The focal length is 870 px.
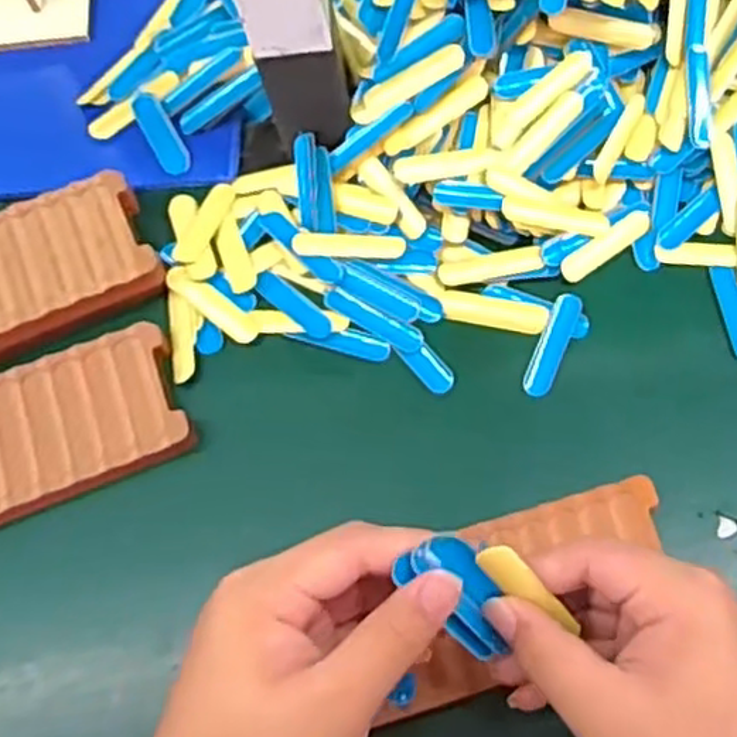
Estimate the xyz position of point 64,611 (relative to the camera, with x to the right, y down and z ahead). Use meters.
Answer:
(-0.139, 0.116, 0.462)

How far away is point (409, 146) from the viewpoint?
1.645ft

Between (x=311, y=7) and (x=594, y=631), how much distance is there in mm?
321

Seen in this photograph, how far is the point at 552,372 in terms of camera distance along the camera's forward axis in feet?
1.53

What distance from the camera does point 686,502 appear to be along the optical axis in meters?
0.44

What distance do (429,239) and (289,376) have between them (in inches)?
4.34

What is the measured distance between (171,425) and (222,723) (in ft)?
0.69

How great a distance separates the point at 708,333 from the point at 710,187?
0.311 ft

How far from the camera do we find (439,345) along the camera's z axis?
49.0cm

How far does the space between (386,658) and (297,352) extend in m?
0.23

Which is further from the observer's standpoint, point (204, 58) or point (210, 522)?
point (204, 58)

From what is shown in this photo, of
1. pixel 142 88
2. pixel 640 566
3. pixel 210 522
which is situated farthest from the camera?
pixel 142 88

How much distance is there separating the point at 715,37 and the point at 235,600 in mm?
420

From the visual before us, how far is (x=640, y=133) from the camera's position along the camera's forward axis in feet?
1.64

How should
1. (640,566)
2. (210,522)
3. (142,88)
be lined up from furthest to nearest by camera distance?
(142,88) → (210,522) → (640,566)

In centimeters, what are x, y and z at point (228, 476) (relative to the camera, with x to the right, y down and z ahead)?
(-6.8, 5.6, 48.4)

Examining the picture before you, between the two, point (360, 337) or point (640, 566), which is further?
point (360, 337)

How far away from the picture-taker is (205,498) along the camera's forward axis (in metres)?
0.48

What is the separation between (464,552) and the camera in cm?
32.1

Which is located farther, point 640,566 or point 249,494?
point 249,494

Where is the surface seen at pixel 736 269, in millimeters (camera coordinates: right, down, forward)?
(214, -58, 477)

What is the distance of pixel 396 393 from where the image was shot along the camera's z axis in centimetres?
48.9

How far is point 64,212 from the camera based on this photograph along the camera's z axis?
52.9cm
